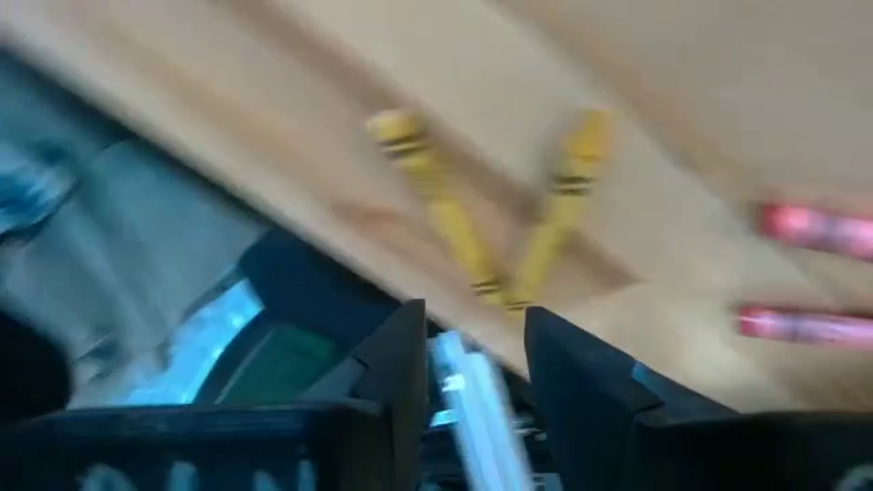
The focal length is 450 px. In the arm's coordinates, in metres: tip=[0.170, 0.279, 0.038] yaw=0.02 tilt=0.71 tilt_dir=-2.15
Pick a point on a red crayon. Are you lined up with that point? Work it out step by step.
Red crayon: pixel (805, 227)
Where the gripper would land, going straight down: (539, 210)
Error right in the picture ≈ 0.058 m
Error up in the picture ≈ 0.023 m, ignoring height (the point only appears below the landing spot because of the viewpoint)
Picture right, in the arm's axes = (cos(yaw), sin(yaw)) = (cos(0.02), sin(0.02)) = (1.000, 0.020)
Picture up, in the arm's axes = (-sin(yaw), cos(yaw)) = (-0.020, 1.000)
Move = error right × picture right + error up × picture up = 0.058 × (1.000, 0.020) + 0.023 × (-0.020, 1.000) = (0.058, 0.024) m
Target = tip + move = (0.170, 0.279) + (0.058, 0.024) = (0.228, 0.303) m
Distance to move = √(0.058² + 0.024²) = 0.063 m
Lined up (within 0.02 m)? 0.063 ≥ 0.02, so no
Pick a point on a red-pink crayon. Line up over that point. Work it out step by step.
Red-pink crayon: pixel (798, 326)
Where the gripper would land, going straight down: (539, 210)
Error right in the picture ≈ 0.077 m
Error up in the picture ≈ -0.012 m
Picture right, in the arm's axes = (cos(yaw), sin(yaw)) = (cos(0.02), sin(0.02)) = (1.000, 0.020)
Picture up, in the arm's axes = (-sin(yaw), cos(yaw)) = (-0.020, 1.000)
Move = error right × picture right + error up × picture up = 0.077 × (1.000, 0.020) + (-0.012) × (-0.020, 1.000) = (0.077, -0.010) m
Target = tip + move = (0.170, 0.279) + (0.077, -0.010) = (0.247, 0.269) m
Distance to move = √(0.077² + (-0.010)²) = 0.078 m
Lined up before moving (within 0.02 m)? 0.078 ≥ 0.02, so no
